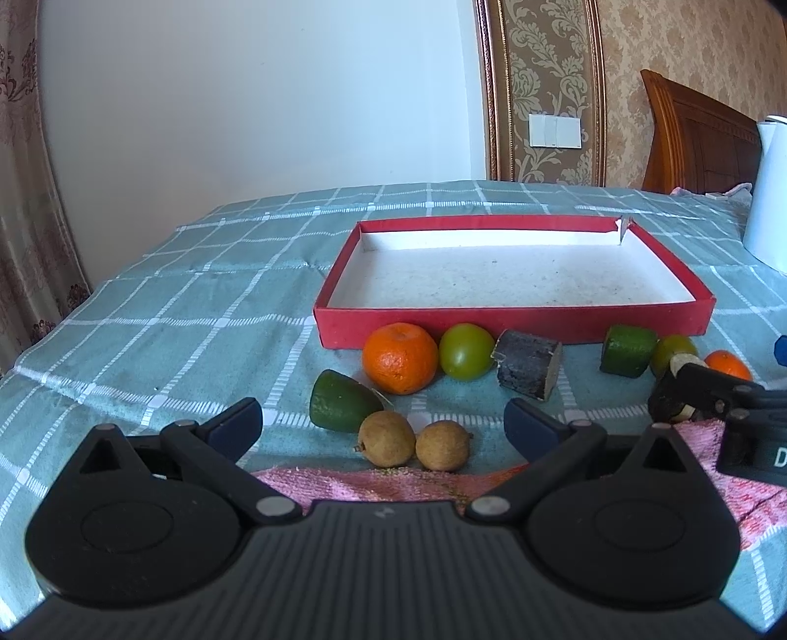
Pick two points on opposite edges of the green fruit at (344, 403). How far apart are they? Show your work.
Real size ≈ 2.8 cm
Edge pixels: (333, 430), (355, 380)
Apparent size = √((355 − 333)² + (430 − 380)²) = 55 px
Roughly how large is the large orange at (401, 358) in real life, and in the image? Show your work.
Real size ≈ 4.3 cm
Edge pixels: (362, 358), (438, 358)
Apparent size = 438 − 362 = 76 px
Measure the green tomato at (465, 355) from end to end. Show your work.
Real size ≈ 3.3 cm
Edge pixels: (463, 380), (469, 323)
Apparent size = √((469 − 463)² + (380 − 323)²) = 57 px
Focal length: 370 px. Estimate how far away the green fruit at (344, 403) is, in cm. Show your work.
Distance from the camera = focal length × real size / apparent size = 370 × 2.8 / 55 = 18.8 cm
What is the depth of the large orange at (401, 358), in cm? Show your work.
Distance from the camera = focal length × real size / apparent size = 370 × 4.3 / 76 = 20.9 cm
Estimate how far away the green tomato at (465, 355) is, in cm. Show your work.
Distance from the camera = focal length × real size / apparent size = 370 × 3.3 / 57 = 21.4 cm
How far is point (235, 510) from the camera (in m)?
0.06
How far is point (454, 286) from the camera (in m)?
0.31
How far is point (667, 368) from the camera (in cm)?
15.5
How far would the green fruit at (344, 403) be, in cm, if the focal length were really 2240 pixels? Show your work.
Distance from the camera = focal length × real size / apparent size = 2240 × 2.8 / 55 = 114.0 cm
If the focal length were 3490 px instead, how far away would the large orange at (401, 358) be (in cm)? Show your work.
Distance from the camera = focal length × real size / apparent size = 3490 × 4.3 / 76 = 197.5 cm
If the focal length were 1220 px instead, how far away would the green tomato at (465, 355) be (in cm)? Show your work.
Distance from the camera = focal length × real size / apparent size = 1220 × 3.3 / 57 = 70.6 cm
